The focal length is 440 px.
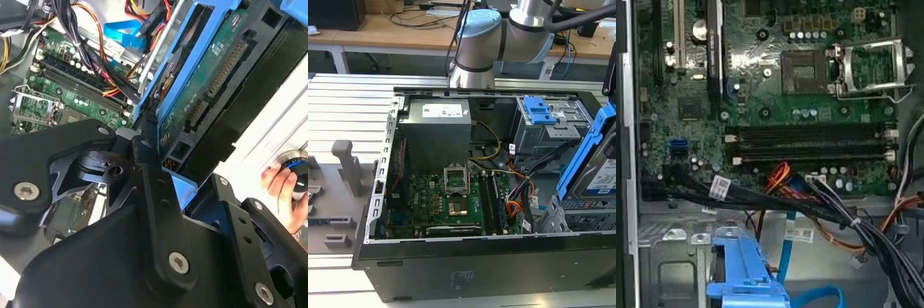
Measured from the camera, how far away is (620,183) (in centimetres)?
24.6

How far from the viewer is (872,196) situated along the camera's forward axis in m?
0.432

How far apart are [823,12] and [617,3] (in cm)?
23.2

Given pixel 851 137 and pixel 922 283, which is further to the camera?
pixel 851 137

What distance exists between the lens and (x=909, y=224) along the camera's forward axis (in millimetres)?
402

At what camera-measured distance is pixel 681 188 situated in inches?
14.10

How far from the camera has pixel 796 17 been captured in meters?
0.428

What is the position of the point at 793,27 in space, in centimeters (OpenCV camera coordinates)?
(2.1, -12.1, 42.7)

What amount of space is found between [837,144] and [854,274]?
130mm

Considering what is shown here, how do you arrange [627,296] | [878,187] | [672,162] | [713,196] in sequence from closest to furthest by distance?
[627,296] → [713,196] → [672,162] → [878,187]

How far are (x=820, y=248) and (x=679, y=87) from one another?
0.678 feet

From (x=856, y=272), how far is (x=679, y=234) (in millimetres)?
233

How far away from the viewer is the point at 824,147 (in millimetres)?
415

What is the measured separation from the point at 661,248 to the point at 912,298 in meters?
0.225

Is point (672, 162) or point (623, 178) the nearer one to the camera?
point (623, 178)

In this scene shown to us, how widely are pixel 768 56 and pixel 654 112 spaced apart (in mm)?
120

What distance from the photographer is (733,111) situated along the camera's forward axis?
0.415 metres

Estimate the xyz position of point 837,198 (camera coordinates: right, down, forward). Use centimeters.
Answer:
(5.5, 3.7, 36.8)

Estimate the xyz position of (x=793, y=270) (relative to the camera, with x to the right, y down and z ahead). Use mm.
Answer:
(22, 114, 430)

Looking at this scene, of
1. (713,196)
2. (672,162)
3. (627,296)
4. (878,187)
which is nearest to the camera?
(627,296)

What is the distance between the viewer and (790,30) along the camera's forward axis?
42.4 cm

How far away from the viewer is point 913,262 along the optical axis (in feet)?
1.254
